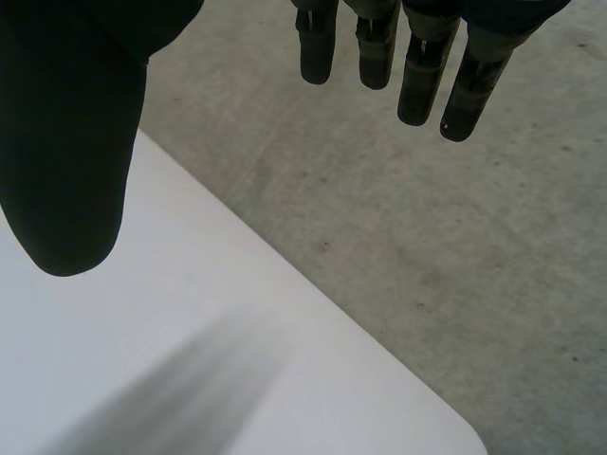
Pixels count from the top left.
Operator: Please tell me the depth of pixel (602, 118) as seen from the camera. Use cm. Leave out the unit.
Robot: 53.8
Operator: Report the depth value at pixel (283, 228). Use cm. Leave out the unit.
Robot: 72.3
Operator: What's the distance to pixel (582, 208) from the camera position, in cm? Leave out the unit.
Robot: 56.2
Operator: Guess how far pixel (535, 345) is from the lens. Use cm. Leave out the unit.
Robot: 61.2
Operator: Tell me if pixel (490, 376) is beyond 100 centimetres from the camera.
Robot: no
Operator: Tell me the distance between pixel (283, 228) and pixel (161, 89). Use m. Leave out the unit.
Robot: 0.381
